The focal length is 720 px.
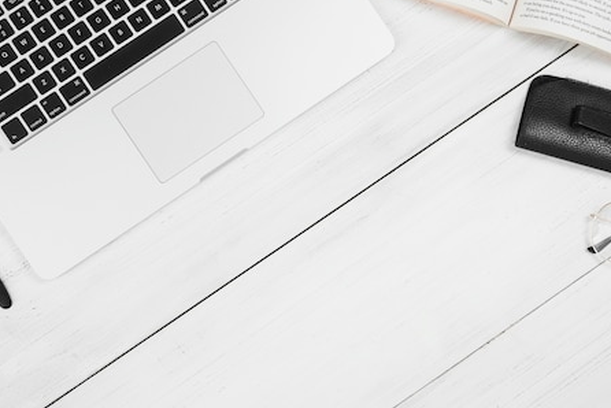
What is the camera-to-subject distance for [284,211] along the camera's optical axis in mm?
775

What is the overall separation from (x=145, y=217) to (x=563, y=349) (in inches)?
18.2

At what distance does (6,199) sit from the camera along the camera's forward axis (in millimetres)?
721

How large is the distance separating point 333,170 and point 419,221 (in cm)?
11

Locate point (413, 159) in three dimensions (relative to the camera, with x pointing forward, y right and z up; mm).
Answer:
(777, 116, 48)

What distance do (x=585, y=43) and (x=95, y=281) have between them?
1.87ft

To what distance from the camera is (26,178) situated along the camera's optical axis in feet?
2.35

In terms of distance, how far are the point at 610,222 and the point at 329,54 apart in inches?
13.6

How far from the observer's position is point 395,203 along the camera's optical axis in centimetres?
77

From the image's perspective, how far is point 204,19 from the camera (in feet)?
2.39

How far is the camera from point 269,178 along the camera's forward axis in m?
0.77

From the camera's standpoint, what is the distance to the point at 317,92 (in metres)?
0.75

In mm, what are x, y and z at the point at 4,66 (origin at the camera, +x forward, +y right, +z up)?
(710, -292, 134)

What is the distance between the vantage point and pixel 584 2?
0.75 metres

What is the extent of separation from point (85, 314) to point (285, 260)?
0.22 metres

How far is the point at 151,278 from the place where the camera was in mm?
773

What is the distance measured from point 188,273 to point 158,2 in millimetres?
280

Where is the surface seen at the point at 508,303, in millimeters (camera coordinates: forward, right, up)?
(768, 218, -106)
